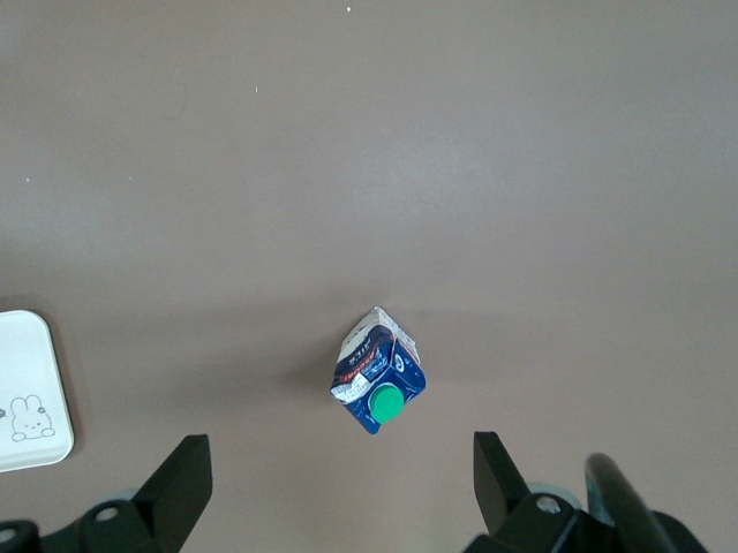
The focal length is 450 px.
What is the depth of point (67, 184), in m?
0.589
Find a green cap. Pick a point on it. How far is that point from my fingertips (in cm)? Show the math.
Where the fingertips would meet: at (342, 440), depth ≈ 16.4 cm
Green cap: at (388, 400), depth ≈ 41.9 cm
Ahead = object depth - fingertip depth = 41.9 - 16.4 = 25.5 cm
Right of the fingertips ≈ 2.6 cm
Down from the fingertips ≈ 5.5 cm
Distance = √(ahead² + right² + down²) = √(25.5² + 2.6² + 5.5²) = 26.2 cm
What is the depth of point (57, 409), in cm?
61.4
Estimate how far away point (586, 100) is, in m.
0.589
